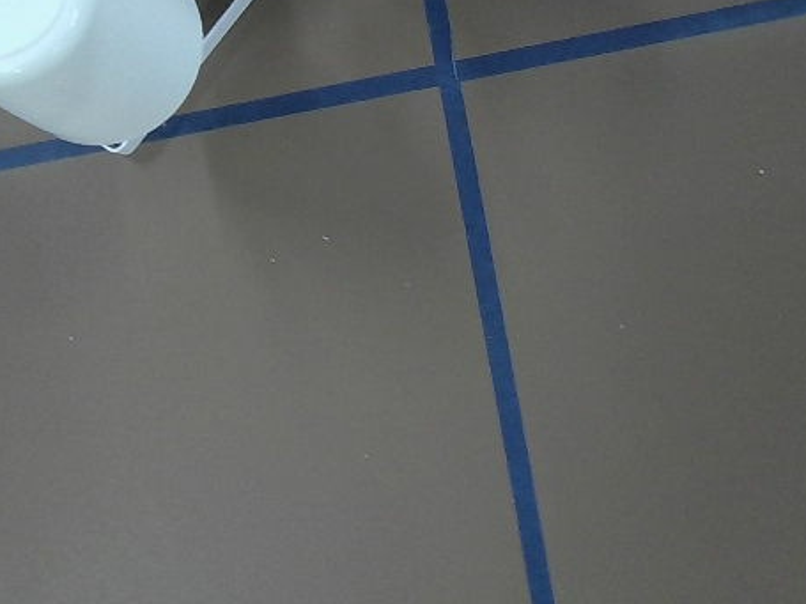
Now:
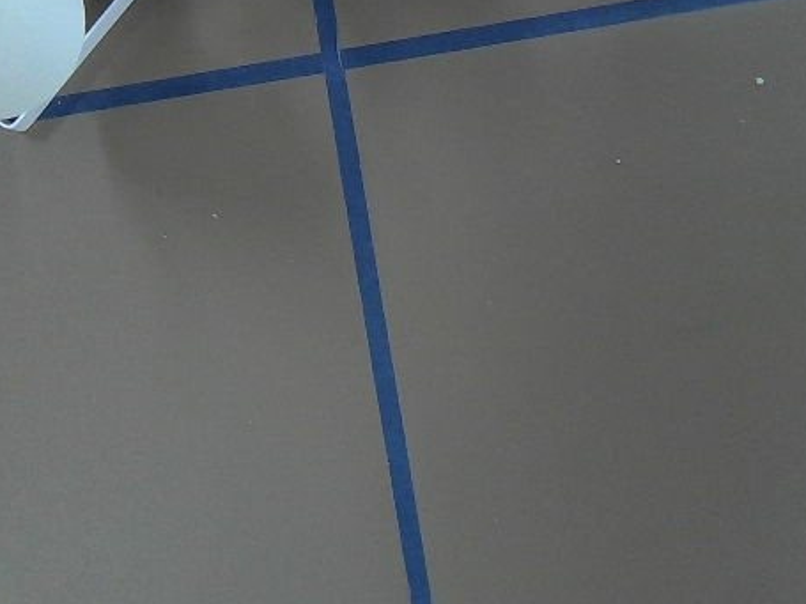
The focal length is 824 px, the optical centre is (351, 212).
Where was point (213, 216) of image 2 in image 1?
[324, 239]
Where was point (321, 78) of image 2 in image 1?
[435, 92]
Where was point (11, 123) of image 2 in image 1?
[117, 146]
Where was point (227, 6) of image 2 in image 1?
[335, 19]
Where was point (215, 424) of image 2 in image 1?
[329, 457]
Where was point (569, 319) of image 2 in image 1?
[710, 345]
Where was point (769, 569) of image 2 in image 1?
out of view
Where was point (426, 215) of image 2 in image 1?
[550, 234]
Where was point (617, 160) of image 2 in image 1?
[759, 171]
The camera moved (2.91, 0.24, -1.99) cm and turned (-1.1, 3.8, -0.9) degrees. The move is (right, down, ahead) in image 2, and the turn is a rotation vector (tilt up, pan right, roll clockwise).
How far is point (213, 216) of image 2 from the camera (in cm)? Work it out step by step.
In image 1: (324, 239)
Lens distortion: small
Without the rotation = (324, 239) rotated by (1.1, -3.8, 0.9) degrees = (269, 222)
Parallax in x = 269 − 213 = 56 px
Pixels from centre = 269 − 351 = -82 px
Depth = (focal length × move right − pixels from centre × move ahead) / parallax = (824 × 2.91 − (-82) × (-1.99)) / 56 = (2397.84 − 163.18) / 56 = 2234.66 / 56 = 39.9 cm
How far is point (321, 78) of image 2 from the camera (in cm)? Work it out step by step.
In image 1: (435, 92)
Lens distortion: small
Without the rotation = (435, 92) rotated by (1.1, -3.8, 0.9) degrees = (382, 77)
Parallax in x = 382 − 321 = 61 px
Pixels from centre = 382 − 351 = 31 px
Depth = (focal length × move right − pixels from centre × move ahead) / parallax = (824 × 2.91 − 31 × (-1.99)) / 61 = (2397.84 − (-61.69)) / 61 = 2459.53 / 61 = 40.3 cm
